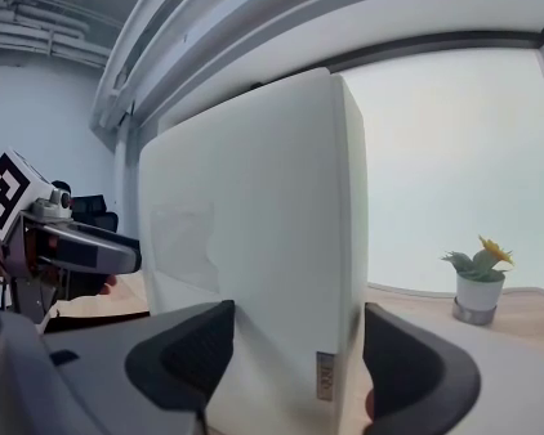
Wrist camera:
Can you tell me whether pixel <344, 179> or pixel <418, 197> is closer to the camera?
Pixel <344, 179>.
Estimate depth: pixel <435, 63>.
Approx. 57.5 cm.
distance from pixel <315, 283> to pixel <418, 197>?
Approx. 89.6 cm.
Depth estimate for pixel <253, 225>, please.
Approx. 9.7 cm.
What's the distance from my viewpoint to pixel <315, 283>?
Approx. 8.2 cm.
